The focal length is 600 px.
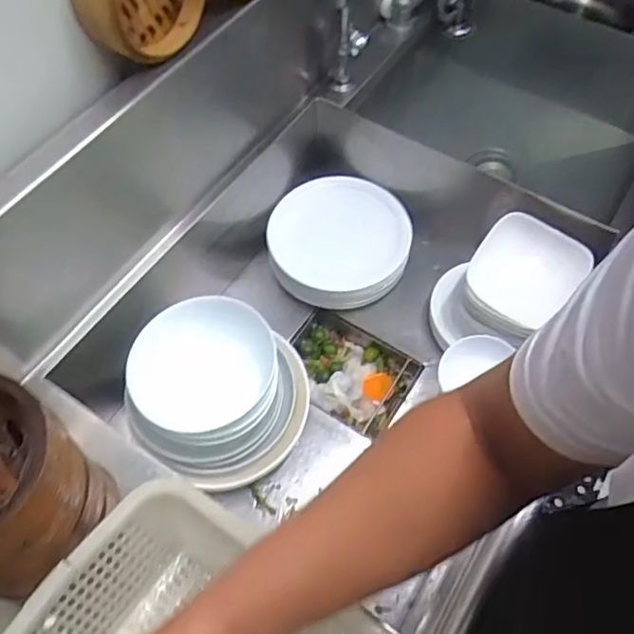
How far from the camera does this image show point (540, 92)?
1.172m

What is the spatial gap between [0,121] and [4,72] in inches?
3.26

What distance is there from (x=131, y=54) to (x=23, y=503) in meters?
0.452

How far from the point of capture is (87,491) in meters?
0.544

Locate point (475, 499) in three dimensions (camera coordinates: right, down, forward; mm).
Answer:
(104, 119, 394)

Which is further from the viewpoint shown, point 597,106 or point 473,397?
point 597,106

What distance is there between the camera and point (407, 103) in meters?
1.146

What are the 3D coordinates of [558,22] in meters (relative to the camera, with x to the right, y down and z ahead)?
(0.399, -0.487, 1.000)

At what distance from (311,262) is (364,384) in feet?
0.694

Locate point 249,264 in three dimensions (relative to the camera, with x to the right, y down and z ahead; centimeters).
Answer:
(-11.6, -9.0, 103.4)

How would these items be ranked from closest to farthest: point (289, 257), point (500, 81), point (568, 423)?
point (568, 423)
point (289, 257)
point (500, 81)

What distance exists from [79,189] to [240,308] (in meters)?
0.331

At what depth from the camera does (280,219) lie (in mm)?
991

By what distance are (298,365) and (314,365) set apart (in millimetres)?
136

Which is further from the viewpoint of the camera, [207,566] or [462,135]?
[462,135]

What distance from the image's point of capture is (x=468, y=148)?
1.335 metres

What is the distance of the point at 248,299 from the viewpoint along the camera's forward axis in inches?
39.66

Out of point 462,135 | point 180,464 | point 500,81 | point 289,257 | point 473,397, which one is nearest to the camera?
point 473,397

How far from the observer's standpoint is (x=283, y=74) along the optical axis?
0.906 meters

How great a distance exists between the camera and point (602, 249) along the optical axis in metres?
0.816

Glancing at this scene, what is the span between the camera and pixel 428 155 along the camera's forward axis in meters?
0.887

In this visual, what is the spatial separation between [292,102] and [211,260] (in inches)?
11.81
